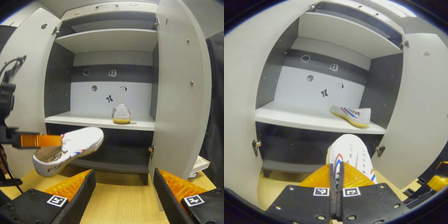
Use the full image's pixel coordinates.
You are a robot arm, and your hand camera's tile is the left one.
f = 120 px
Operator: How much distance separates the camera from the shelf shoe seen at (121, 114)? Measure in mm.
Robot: 413
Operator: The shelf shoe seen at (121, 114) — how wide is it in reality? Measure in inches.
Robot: 2.6
